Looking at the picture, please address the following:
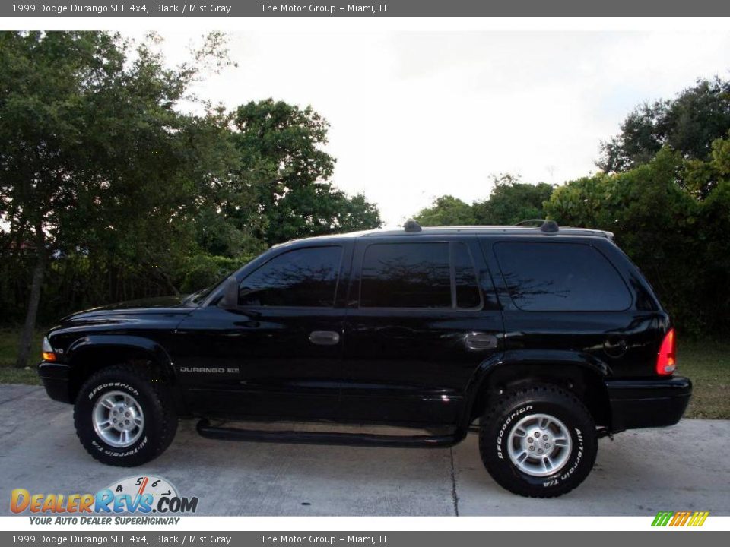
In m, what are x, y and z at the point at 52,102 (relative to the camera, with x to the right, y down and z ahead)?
(-3.40, -1.87, 7.02)

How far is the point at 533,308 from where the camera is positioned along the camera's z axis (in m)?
4.48

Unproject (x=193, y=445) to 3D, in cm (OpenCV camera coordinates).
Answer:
(-146, 146, 548)

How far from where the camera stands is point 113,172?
8.02 metres

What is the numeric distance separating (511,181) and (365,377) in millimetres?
18009

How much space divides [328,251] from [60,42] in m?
5.54

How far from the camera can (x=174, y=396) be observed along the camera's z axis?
489cm

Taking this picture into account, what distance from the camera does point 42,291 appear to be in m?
12.7

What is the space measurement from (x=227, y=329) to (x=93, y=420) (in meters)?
1.26

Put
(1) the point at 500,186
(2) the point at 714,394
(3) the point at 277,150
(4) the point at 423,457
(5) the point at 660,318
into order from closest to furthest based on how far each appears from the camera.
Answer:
(5) the point at 660,318, (4) the point at 423,457, (2) the point at 714,394, (1) the point at 500,186, (3) the point at 277,150

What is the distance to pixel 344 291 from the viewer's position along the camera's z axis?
15.4ft

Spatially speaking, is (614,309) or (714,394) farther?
(714,394)

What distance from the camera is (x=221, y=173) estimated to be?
8469mm

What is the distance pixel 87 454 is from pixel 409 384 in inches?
106

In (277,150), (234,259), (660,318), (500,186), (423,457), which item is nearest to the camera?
(660,318)

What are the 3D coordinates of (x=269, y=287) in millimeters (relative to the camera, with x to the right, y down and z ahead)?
(-713, 105, 4812)

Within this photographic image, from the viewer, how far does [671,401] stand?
4.32 m

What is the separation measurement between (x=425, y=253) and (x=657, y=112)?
30.2m

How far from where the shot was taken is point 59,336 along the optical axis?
201 inches

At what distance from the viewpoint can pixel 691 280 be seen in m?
10.4

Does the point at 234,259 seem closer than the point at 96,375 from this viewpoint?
No

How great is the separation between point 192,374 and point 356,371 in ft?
4.13

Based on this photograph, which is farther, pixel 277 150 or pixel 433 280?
pixel 277 150
